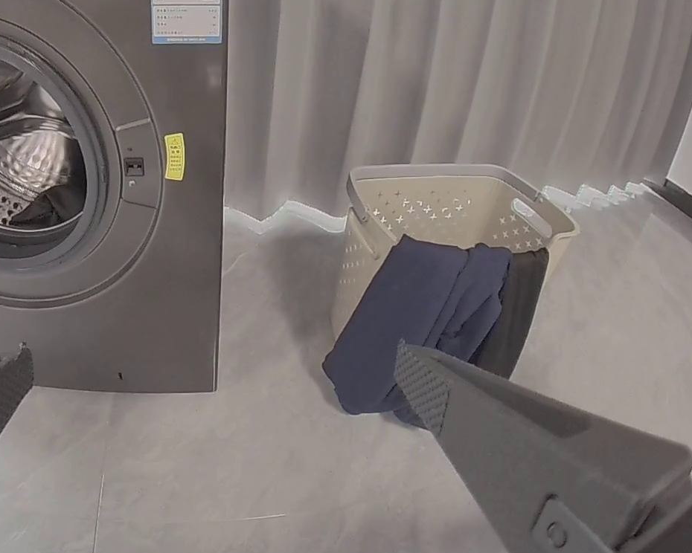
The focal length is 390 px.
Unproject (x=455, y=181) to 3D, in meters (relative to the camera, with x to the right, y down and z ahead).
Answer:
(0.230, -0.182, 0.802)

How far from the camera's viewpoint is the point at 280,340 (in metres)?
0.83

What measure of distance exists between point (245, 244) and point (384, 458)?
24.55 inches

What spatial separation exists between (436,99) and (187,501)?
106.6cm

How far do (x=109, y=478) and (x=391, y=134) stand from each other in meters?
1.03

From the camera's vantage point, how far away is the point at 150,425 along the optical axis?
0.61 meters

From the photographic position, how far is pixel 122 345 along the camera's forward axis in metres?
0.53

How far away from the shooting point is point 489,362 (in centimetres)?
65.6

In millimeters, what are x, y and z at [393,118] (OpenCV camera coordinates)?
(147, -423, 1038)

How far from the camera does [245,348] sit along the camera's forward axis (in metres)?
0.79

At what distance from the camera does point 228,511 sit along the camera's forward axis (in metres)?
0.56

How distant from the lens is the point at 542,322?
3.351ft

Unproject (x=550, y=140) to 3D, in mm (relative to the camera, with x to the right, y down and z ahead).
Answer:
(751, -423, 1318)

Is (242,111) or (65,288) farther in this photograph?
(242,111)

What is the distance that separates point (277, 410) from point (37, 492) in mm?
420

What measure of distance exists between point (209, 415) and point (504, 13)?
1209 millimetres

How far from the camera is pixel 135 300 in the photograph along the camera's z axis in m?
0.48

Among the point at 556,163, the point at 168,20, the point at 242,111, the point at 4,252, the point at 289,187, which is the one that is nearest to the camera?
the point at 168,20

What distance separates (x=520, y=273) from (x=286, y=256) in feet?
1.95

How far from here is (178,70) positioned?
0.982 ft

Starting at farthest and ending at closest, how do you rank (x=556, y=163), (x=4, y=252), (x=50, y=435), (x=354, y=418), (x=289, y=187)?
1. (x=556, y=163)
2. (x=289, y=187)
3. (x=354, y=418)
4. (x=50, y=435)
5. (x=4, y=252)

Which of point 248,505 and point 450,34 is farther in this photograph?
point 450,34

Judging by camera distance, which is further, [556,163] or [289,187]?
[556,163]
